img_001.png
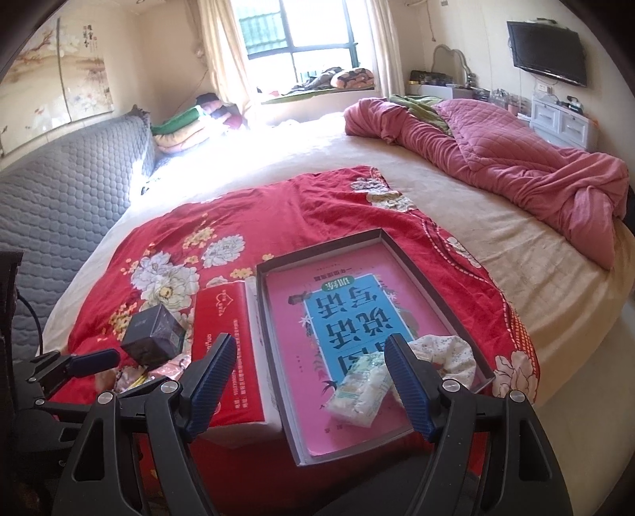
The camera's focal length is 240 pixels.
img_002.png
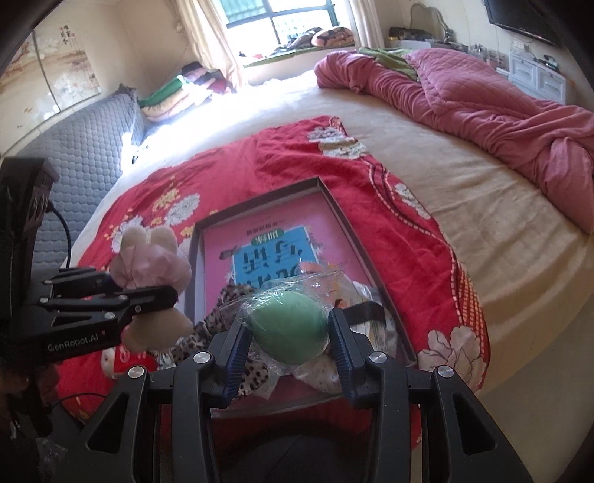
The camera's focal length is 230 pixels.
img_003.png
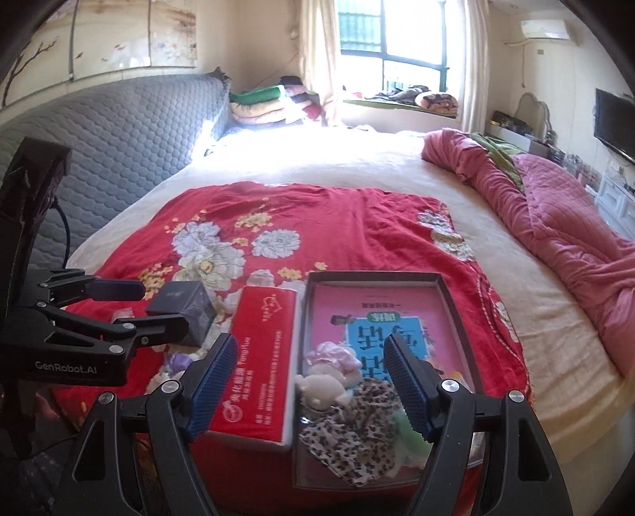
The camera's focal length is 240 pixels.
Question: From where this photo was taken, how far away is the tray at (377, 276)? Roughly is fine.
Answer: 385 mm

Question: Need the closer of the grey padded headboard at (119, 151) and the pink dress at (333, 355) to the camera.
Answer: the pink dress

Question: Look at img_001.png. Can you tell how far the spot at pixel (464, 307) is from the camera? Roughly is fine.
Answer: 297 mm

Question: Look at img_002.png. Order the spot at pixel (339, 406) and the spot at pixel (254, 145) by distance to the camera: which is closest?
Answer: the spot at pixel (339, 406)

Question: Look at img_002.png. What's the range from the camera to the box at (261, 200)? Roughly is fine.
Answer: 367 mm

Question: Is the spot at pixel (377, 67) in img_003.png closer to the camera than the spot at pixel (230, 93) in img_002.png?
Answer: no

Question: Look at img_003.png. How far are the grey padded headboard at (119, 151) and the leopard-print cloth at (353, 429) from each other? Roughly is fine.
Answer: 1144 mm

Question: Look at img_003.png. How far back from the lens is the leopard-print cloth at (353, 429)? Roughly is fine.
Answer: 185 mm

